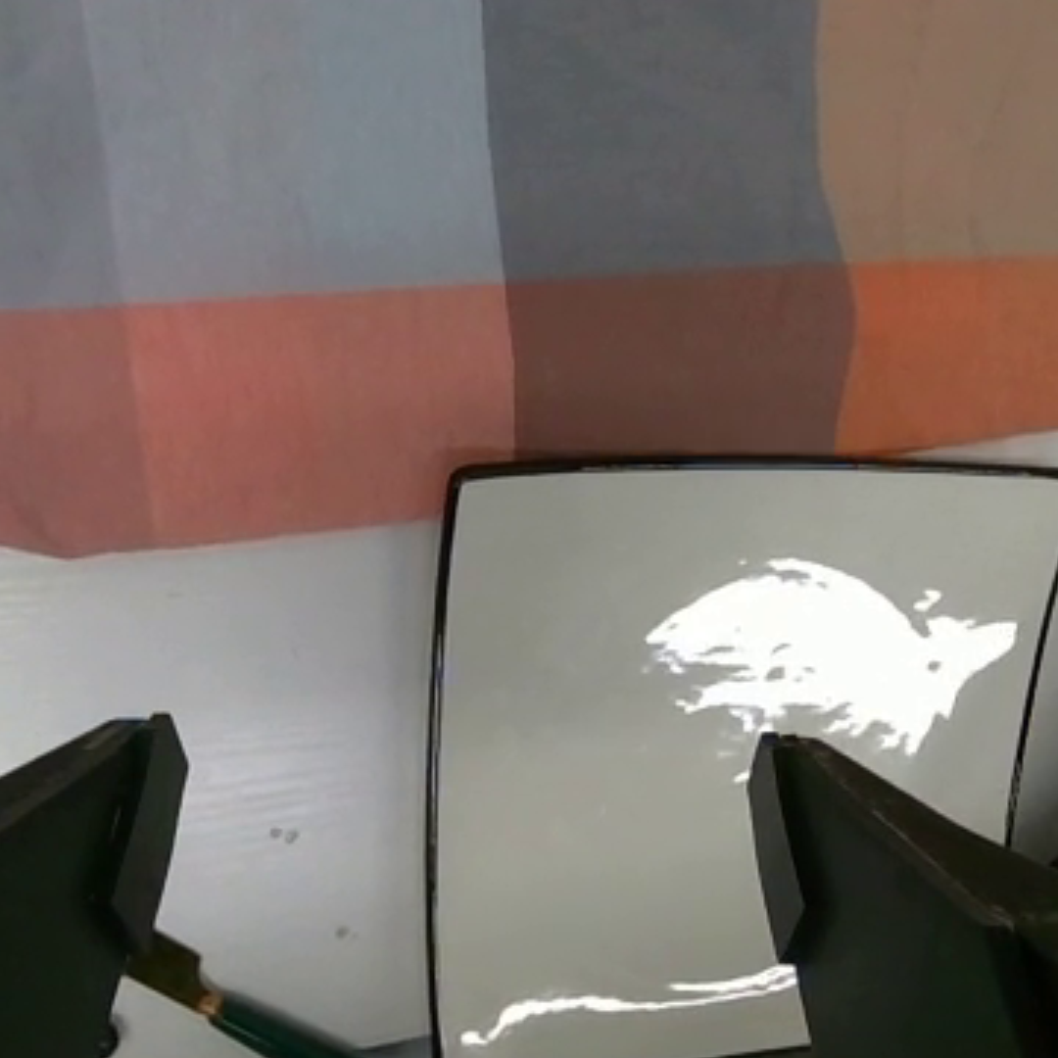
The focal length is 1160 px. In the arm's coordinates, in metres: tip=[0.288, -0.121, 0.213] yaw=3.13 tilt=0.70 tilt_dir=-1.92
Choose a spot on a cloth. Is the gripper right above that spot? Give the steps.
Cloth: pixel (280, 216)
Where the gripper would land: (305, 536)
Gap right in the image ≈ -0.005 m
Gap up in the image ≈ 0.087 m
Image right, in the arm's axes = (cos(yaw), sin(yaw)) = (cos(3.13), sin(3.13)) = (-1.000, 0.012)
Image up, in the arm's axes = (-sin(yaw), cos(yaw)) = (-0.012, -1.000)
Move = gap right × image right + gap up × image up = -0.005 × (-1.000, 0.012) + 0.087 × (-0.012, -1.000) = (0.004, -0.087) m
New position = tip + move = (0.288, -0.121) + (0.004, -0.087) = (0.292, -0.208) m
Distance to move = √(0.004² + (-0.087)²) = 0.087 m
Lined up (within 0.02 m)? 0.087 ≥ 0.02, so no
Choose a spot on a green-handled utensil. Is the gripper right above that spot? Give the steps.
Green-handled utensil: pixel (168, 965)
Where the gripper would land: (305, 536)
Gap right in the image ≈ -0.046 m
Gap up in the image ≈ -0.137 m
Image right, in the arm's axes = (cos(yaw), sin(yaw)) = (cos(3.13), sin(3.13)) = (-1.000, 0.012)
Image up, in the arm's axes = (-sin(yaw), cos(yaw)) = (-0.012, -1.000)
Move = gap right × image right + gap up × image up = -0.046 × (-1.000, 0.012) + (-0.137) × (-0.012, -1.000) = (0.048, 0.136) m
New position = tip + move = (0.288, -0.121) + (0.048, 0.136) = (0.336, 0.015) m
Distance to move = √(0.048² + 0.136²) = 0.144 m
Lined up (within 0.02 m)? 0.144 ≥ 0.02, so no
